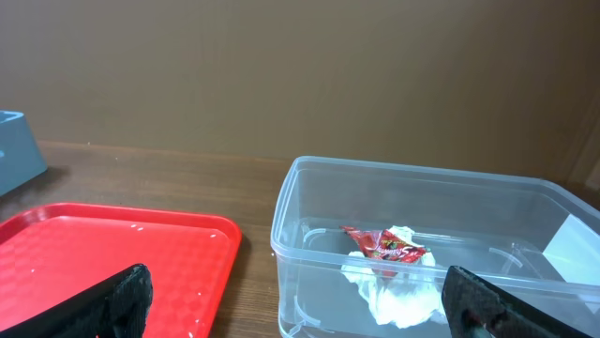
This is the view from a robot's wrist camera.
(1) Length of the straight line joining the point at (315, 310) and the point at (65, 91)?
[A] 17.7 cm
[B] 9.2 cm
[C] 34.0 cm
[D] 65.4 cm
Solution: D
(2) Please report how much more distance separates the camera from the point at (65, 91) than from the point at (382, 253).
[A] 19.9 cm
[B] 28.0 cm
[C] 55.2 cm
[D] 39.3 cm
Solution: B
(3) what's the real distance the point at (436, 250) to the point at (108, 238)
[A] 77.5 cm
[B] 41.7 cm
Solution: B
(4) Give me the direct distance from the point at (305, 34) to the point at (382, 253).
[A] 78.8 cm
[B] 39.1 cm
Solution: B
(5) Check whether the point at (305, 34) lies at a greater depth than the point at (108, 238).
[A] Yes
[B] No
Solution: A
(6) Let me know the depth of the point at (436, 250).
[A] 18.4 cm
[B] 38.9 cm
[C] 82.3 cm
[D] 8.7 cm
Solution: B
